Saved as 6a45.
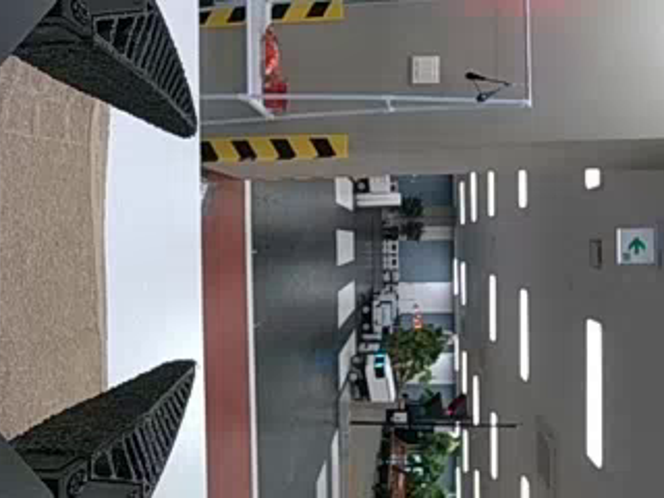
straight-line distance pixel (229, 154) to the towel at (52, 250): 6 ft
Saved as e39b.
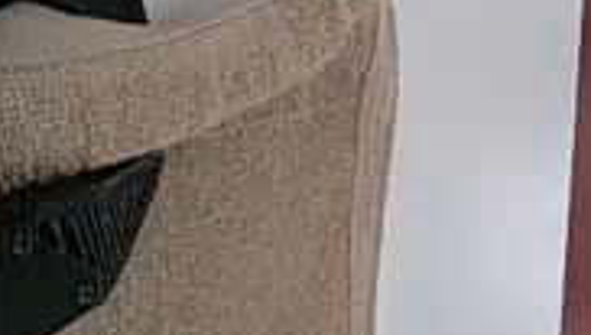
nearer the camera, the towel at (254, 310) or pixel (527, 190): the towel at (254, 310)
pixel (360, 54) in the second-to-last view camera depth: 7 ft
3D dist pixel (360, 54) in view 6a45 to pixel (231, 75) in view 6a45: 2 ft
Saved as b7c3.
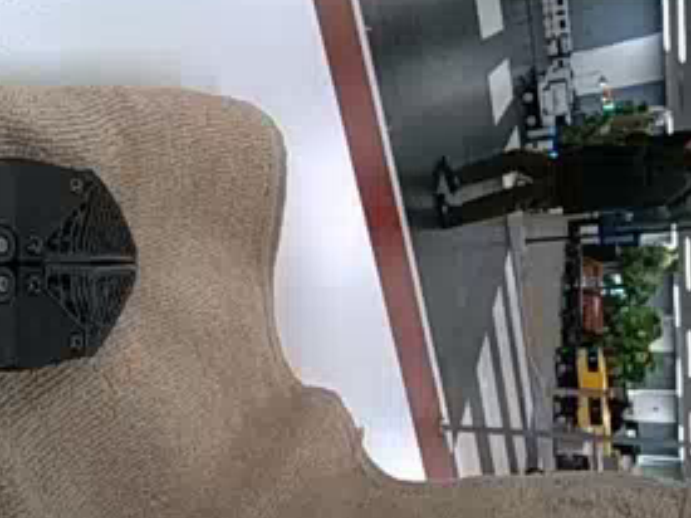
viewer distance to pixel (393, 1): 10 ft
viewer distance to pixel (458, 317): 12 ft
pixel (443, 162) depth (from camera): 12 ft
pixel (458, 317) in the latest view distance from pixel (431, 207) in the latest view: 3 ft
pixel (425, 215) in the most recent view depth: 11 ft
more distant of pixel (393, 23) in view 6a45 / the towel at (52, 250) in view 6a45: pixel (393, 23) in view 6a45
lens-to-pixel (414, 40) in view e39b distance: 1 ft
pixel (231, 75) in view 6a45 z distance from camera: 7 ft
